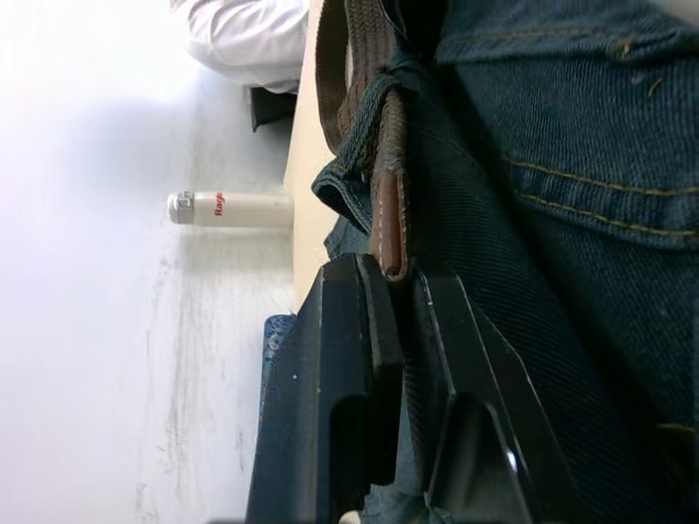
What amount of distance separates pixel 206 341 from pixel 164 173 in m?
0.378

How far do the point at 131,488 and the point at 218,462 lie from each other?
0.375 feet

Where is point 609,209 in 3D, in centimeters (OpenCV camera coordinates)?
(5.8, -1.1, 9.2)

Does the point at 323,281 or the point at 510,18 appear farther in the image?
the point at 510,18

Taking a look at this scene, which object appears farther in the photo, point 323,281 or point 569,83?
point 569,83

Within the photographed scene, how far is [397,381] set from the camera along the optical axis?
6.5 cm

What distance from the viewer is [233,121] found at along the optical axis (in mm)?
962

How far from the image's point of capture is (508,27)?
0.414ft

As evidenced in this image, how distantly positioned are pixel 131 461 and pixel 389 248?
646 mm

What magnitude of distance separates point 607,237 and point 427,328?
52 millimetres

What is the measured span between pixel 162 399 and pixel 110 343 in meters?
0.127

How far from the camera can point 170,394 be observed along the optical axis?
0.635m

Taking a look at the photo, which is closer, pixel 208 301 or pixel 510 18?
pixel 510 18

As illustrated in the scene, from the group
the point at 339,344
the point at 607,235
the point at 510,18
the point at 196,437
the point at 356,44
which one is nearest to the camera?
the point at 339,344

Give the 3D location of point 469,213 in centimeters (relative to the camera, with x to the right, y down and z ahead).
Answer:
(3.3, -1.2, 11.3)

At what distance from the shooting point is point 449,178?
12.0cm

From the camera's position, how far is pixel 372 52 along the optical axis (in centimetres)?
18.3

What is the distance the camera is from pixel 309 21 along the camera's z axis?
66.0 centimetres

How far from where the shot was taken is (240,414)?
63.2 cm

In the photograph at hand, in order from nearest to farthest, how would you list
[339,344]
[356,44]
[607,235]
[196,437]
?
1. [339,344]
2. [607,235]
3. [356,44]
4. [196,437]

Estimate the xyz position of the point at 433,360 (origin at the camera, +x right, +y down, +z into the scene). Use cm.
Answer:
(1.4, 1.6, 6.6)

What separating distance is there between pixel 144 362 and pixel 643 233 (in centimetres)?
70.2

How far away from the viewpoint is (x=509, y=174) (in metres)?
0.125
